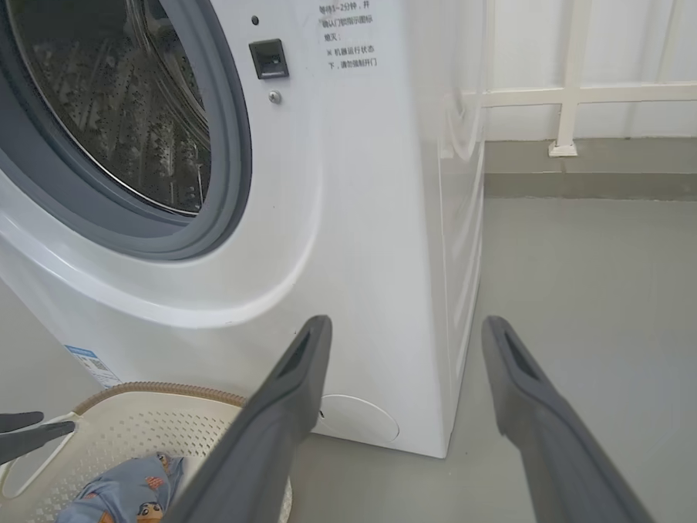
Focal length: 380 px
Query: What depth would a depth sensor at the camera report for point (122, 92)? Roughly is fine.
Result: 567 mm
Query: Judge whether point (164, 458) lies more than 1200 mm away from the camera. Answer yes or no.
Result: no
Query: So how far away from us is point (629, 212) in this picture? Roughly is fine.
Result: 780 mm
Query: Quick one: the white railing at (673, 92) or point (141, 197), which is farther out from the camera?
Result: the white railing at (673, 92)
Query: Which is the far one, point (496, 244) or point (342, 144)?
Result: point (496, 244)
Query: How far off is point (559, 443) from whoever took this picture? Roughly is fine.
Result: 60 mm
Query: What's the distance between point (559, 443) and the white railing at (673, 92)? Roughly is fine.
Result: 1046 mm
